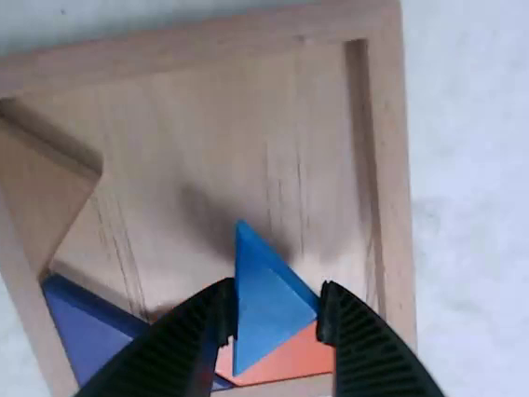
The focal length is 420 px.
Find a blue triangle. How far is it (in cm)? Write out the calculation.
Pixel: (277, 303)
Edges: (238, 298), (317, 299)
Span in pixels = √((317 − 238)² + (299 − 298)²) = 79 px
True span ≈ 2.2 cm
Distance = focal length × true span / span in pixels = 420 × 2.2 / 79 = 11.7 cm
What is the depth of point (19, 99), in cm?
11.1
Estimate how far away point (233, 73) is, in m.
0.12
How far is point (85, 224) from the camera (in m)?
0.12
